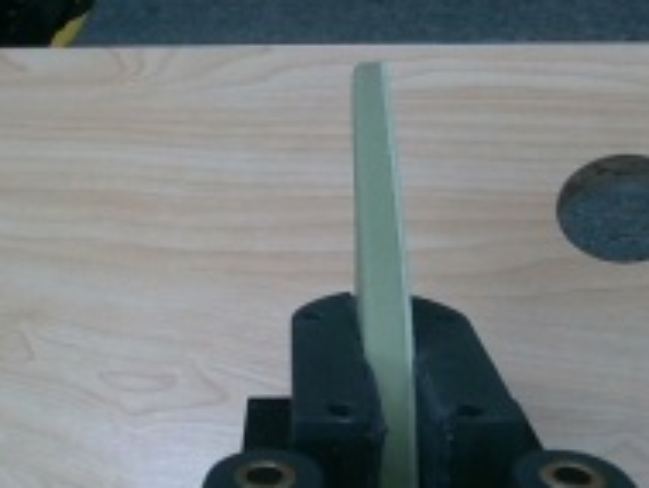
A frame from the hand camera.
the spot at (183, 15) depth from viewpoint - 143.6 cm
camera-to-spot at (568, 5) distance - 117.9 cm
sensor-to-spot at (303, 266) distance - 31.3 cm
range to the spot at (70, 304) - 33.7 cm
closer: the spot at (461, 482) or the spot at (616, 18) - The spot at (461, 482)
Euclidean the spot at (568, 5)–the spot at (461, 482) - 122.1 cm
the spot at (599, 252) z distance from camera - 28.4 cm
